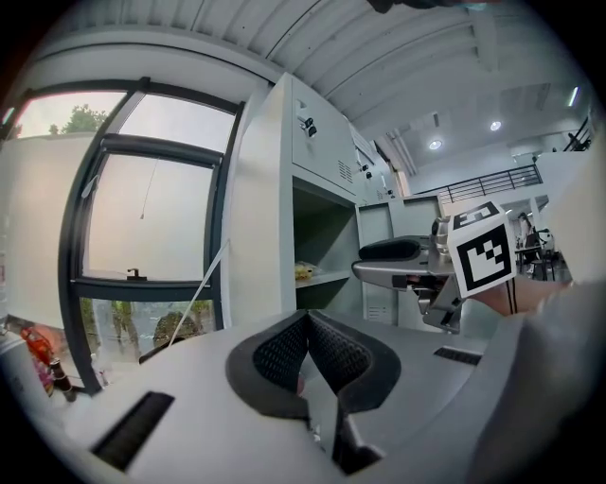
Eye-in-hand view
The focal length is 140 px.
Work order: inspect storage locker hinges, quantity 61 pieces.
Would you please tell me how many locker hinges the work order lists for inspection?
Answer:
The work order lists 61 locker hinges for inspection.
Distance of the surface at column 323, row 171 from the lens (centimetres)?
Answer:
The depth is 33.4 cm.
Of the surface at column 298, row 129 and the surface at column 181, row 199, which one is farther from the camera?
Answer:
The surface at column 181, row 199 is further.
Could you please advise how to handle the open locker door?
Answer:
Swing it gently by its edge
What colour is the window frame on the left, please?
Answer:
Dark grey or black
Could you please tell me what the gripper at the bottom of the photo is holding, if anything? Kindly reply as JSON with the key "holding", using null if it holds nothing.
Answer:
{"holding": null}
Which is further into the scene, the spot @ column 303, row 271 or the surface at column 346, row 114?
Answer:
It's the surface at column 346, row 114.
